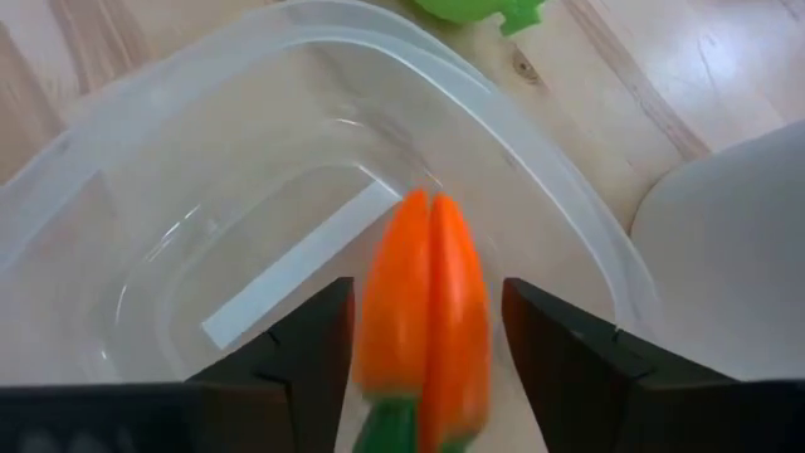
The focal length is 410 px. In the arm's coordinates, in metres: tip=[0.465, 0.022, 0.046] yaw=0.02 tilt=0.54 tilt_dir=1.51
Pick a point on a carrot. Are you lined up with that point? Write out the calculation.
Carrot: at (421, 313)
Spot straight below the gripper: (440, 296)
Gap right in the picture ≈ -0.005 m
Gap up in the picture ≈ -0.005 m
Picture right, in the arm's axes = (cos(yaw), sin(yaw)) = (cos(0.02), sin(0.02)) = (1.000, 0.020)
Picture up, in the arm's axes = (-sin(yaw), cos(yaw)) = (-0.020, 1.000)
Move = gap right × picture right + gap up × picture up = -0.005 × (1.000, 0.020) + (-0.005) × (-0.020, 1.000) = (-0.005, -0.005) m
New position = tip + move = (0.465, 0.022) + (-0.005, -0.005) = (0.460, 0.017) m
Distance to move = √((-0.005)² + (-0.005)²) = 0.007 m
Lined up (within 0.02 m)? 0.007 < 0.02, so yes
